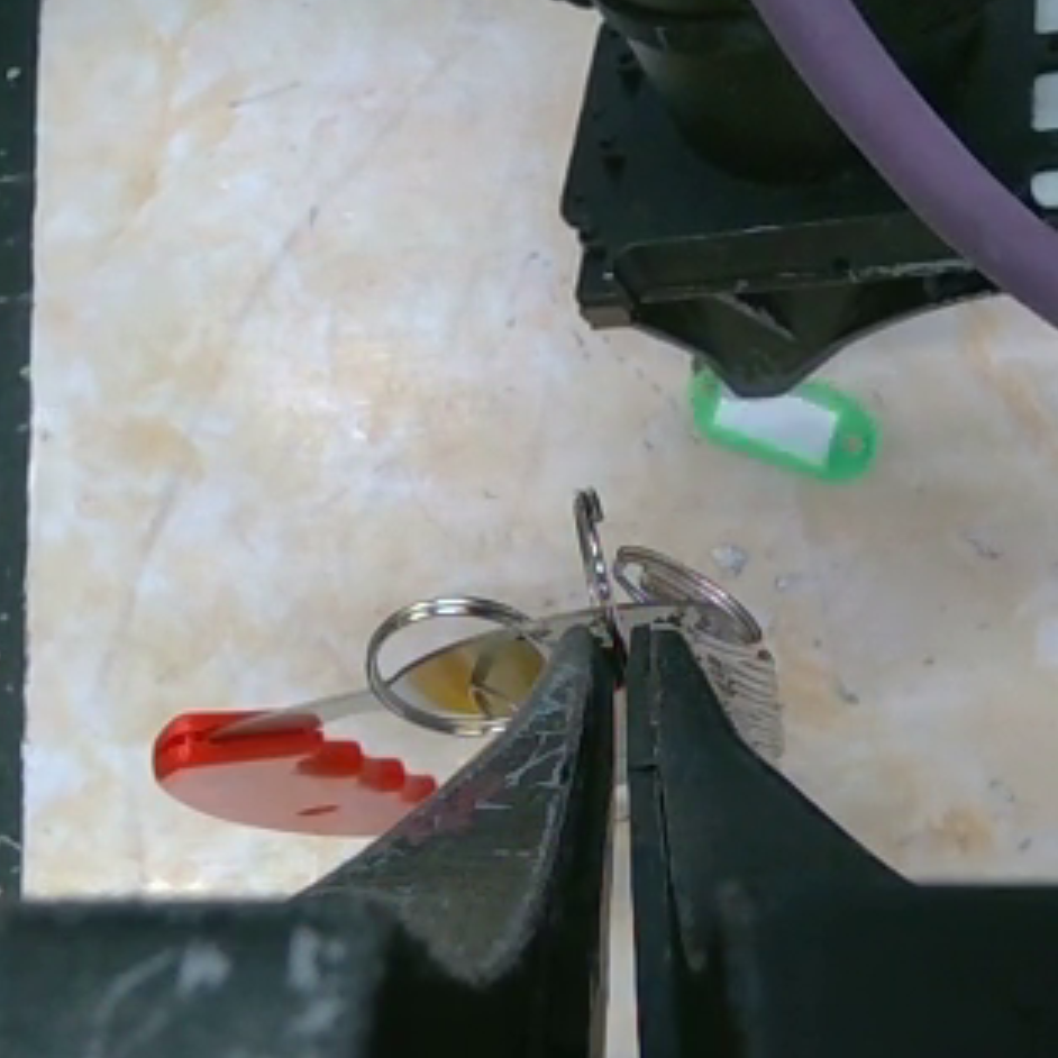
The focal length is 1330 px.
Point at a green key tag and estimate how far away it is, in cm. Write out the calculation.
Location: (820, 432)
Endpoints: (692, 389), (874, 449)
Size in pixels = √((874 − 692)² + (449 − 389)²) = 192 px
True size ≈ 4.9 cm
Distance from the camera = focal length × true size / size in pixels = 1330 × 4.9 / 192 = 33.9 cm
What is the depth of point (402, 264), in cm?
34.5
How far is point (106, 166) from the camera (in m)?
0.345
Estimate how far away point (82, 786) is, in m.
0.287
